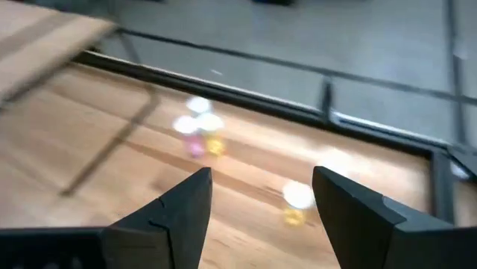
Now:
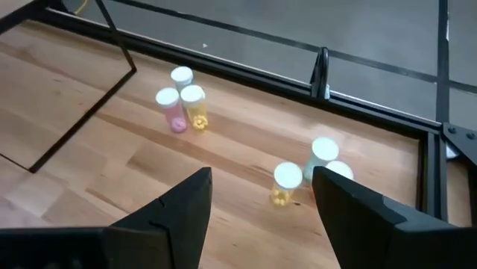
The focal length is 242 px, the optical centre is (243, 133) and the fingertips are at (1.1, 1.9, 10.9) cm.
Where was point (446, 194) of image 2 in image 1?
[457, 212]
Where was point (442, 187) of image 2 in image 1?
[453, 205]
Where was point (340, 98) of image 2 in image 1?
[347, 121]
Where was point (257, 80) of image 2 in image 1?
[268, 107]
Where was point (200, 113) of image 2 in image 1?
[215, 138]
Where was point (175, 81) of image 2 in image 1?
[193, 110]
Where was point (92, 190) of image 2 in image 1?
[119, 213]
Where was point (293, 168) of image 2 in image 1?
[304, 189]
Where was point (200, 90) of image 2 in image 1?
[216, 118]
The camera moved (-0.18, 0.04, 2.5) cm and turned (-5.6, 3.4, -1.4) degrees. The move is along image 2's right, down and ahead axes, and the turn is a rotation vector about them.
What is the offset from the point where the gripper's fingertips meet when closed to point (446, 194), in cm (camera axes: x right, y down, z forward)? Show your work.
In image 1: (457, 212)
Lens distortion: small
Without the rotation = (457, 212) rotated by (5.6, -3.4, 1.4) degrees = (426, 188)
Disparity in x = 426 - 446 = -20 px
Pixels from centre = 426 - 243 = 183 px
Depth = (focal length * move right - pixels from centre * move ahead) / disparity = (242 * (-0.18) - 183 * 2.5) / (-20) = (-43.56 - 457.5) / (-20) = -501.06 / (-20) = 25.1 cm
Right of the camera ≈ 21.3 cm
Down from the camera ≈ 6.4 cm
From the fingertips = (right, down, depth) - fingertips = (21.3, 6.4, 25.1) - (1.1, 1.9, 10.9) = (20.2, 4.5, 14.2) cm
Between the fingers? no
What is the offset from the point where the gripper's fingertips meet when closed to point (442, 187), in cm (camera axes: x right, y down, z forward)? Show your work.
In image 1: (453, 205)
Lens distortion: small
Without the rotation = (453, 205) rotated by (5.6, -3.4, 1.4) degrees = (423, 182)
Disparity in x = 423 - 442 = -19 px
Pixels from centre = 423 - 243 = 180 px
Depth = (focal length * move right - pixels from centre * move ahead) / disparity = (242 * (-0.18) - 180 * 2.5) / (-19) = (-43.56 - 450) / (-19) = -493.56 / (-19) = 26.0 cm
Right of the camera ≈ 21.6 cm
Down from the camera ≈ 5.8 cm
From the fingertips = (right, down, depth) - fingertips = (21.6, 5.8, 26.0) - (1.1, 1.9, 10.9) = (20.5, 3.9, 15.1) cm
Between the fingers? no
